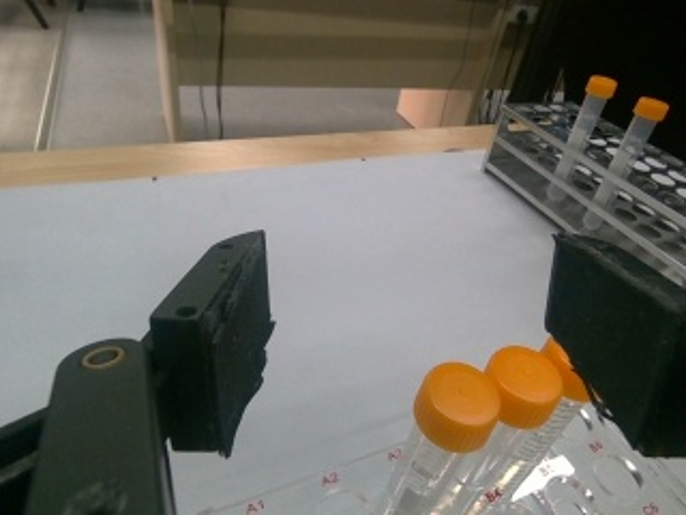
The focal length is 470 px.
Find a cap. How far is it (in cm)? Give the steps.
Position in the image: (457, 406)
Edges: (437, 446), (476, 369)
Apparent span = sqrt((476 - 437)**2 + (446 - 369)**2) = 86 px
Real span ~ 2.2 cm
Distance from the camera = focal length * real span / apparent span = 470 * 2.2 / 86 = 12.0 cm
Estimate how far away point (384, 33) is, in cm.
159.5
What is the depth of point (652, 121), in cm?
34.6
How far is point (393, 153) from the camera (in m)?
0.546
